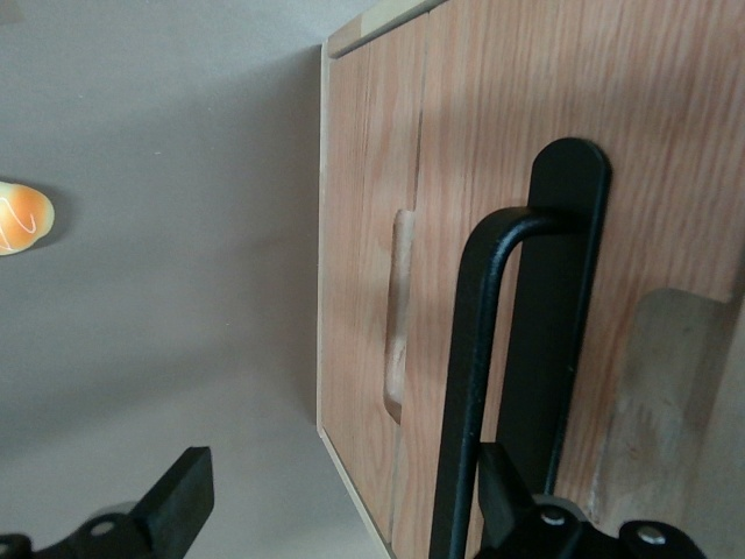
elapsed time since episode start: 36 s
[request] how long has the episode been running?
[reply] 36 s
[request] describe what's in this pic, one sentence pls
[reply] A wrist-camera view of a light wood cabinet with a black bar handle and cut-out grips, next to a plain grey surface with a small orange and cream object at the left edge and black gripper fingers at the bottom.
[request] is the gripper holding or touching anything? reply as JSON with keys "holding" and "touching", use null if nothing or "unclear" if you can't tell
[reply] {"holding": null, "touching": "unclear"}
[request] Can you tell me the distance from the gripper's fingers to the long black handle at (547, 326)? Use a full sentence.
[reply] From the fingertips, the distance to the long black handle at (547, 326) comes to 3.2 in.
